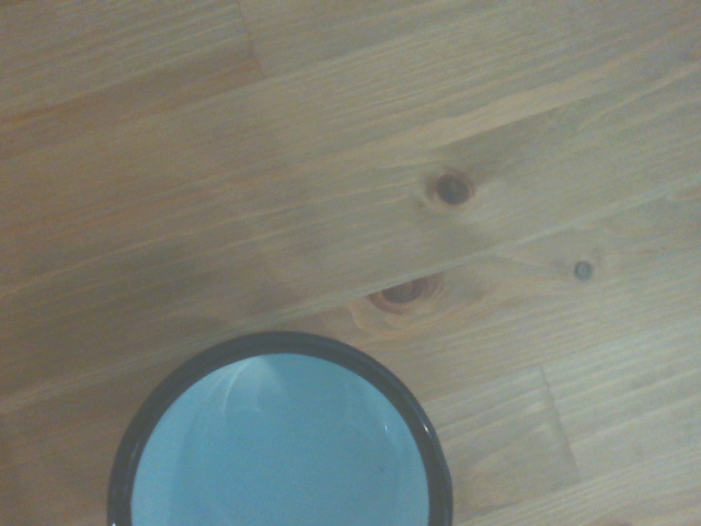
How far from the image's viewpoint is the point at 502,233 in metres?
0.262

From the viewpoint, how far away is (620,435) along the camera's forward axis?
25.8 centimetres

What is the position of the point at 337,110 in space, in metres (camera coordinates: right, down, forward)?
(-0.004, -0.064, 0.264)

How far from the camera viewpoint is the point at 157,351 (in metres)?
0.255

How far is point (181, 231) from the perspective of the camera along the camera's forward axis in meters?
0.259

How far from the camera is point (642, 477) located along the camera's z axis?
257 millimetres

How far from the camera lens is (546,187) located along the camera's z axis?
26.4 cm

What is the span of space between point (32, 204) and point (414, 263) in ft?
0.491

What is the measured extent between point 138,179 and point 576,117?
17.5 centimetres

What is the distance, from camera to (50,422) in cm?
25.2

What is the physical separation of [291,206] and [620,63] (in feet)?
0.472

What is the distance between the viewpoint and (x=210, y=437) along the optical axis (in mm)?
249

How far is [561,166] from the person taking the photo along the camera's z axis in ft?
0.869

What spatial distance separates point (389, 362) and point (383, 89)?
0.355ft

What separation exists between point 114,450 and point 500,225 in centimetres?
17.1

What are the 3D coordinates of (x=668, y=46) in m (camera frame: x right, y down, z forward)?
(0.130, -0.091, 0.270)

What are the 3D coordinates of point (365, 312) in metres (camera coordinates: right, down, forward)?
(0.007, 0.016, 0.258)

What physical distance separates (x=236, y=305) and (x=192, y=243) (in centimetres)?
2.9
